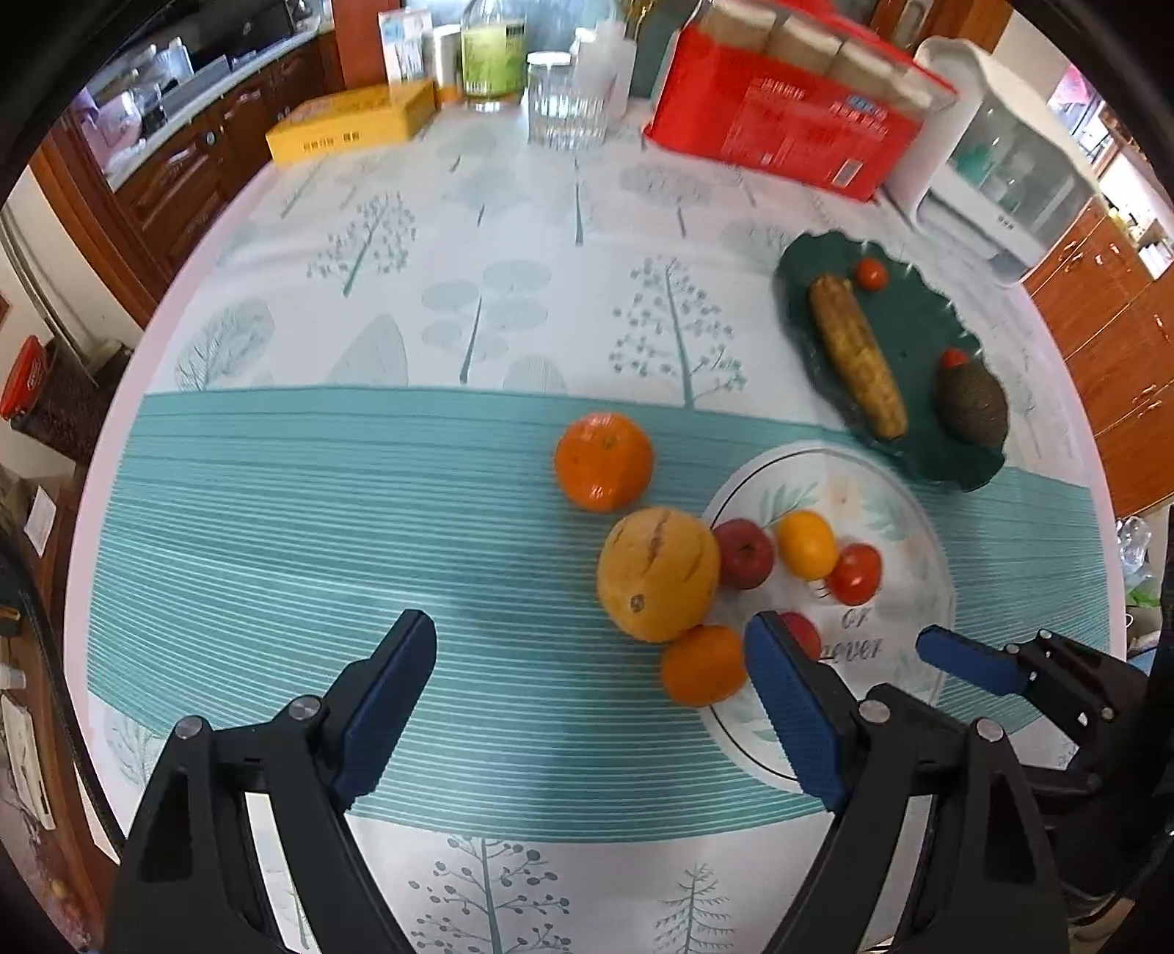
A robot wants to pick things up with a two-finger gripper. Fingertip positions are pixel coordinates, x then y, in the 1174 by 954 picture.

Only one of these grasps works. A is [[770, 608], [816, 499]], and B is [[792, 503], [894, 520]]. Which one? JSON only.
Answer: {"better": "A", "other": "slips"}

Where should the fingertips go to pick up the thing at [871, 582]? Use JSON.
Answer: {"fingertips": [[802, 632], [827, 502]]}

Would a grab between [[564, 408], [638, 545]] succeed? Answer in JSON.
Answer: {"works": true}

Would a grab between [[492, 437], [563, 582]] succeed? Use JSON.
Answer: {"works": false, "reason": "misses"}

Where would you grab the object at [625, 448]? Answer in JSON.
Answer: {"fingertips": [[535, 451], [666, 495]]}

